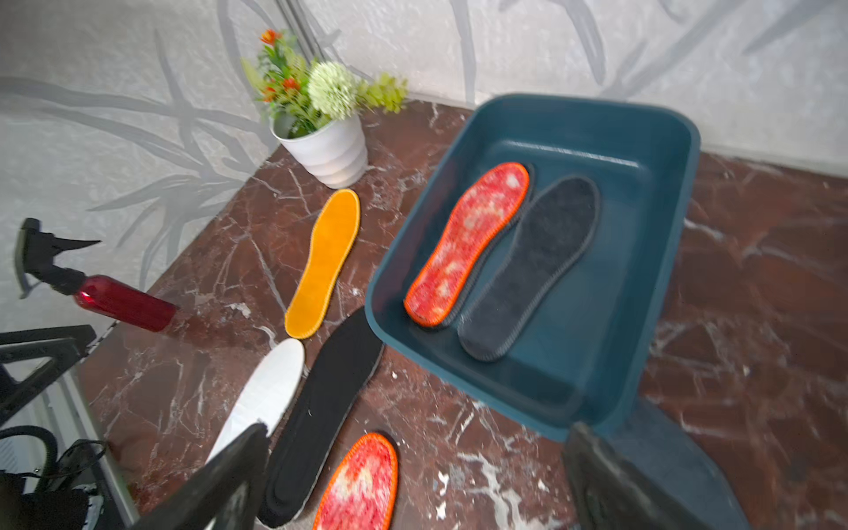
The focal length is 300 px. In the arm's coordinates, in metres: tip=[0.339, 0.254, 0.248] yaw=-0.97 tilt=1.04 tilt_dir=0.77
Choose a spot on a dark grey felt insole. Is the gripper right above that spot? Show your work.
Dark grey felt insole: pixel (554, 230)
Spot straight below the gripper: (481, 455)
Offset right in the picture ~ 0.112 m
Offset up in the picture ~ 0.217 m
Picture right, in the arm's axes = (cos(yaw), sin(yaw)) = (cos(-0.97), sin(-0.97)) = (0.565, -0.825)
Picture up, in the arm's axes = (-sin(yaw), cos(yaw)) = (0.825, 0.565)
Move = offset right * picture right + offset up * picture up = 0.112 * (0.565, -0.825) + 0.217 * (0.825, 0.565) = (0.242, 0.030) m
New position = tip + move = (0.339, 0.254) + (0.242, 0.030) = (0.581, 0.284) m
Distance to move = sqrt(0.242**2 + 0.030**2) = 0.244 m
Lined up (within 0.02 m)? 0.244 >= 0.02, so no
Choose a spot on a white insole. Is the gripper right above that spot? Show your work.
White insole: pixel (266, 396)
Spot straight below the gripper: (481, 455)
Offset right in the picture ~ -0.257 m
Offset up in the picture ~ 0.058 m
Picture right, in the arm's axes = (cos(yaw), sin(yaw)) = (cos(-0.97), sin(-0.97)) = (0.565, -0.825)
Picture up, in the arm's axes = (-sin(yaw), cos(yaw)) = (0.825, 0.565)
Move = offset right * picture right + offset up * picture up = -0.257 * (0.565, -0.825) + 0.058 * (0.825, 0.565) = (-0.097, 0.245) m
New position = tip + move = (0.339, 0.254) + (-0.097, 0.245) = (0.242, 0.499) m
Distance to move = sqrt((-0.097)**2 + 0.245**2) = 0.264 m
Lined up (within 0.02 m)? 0.264 >= 0.02, so no
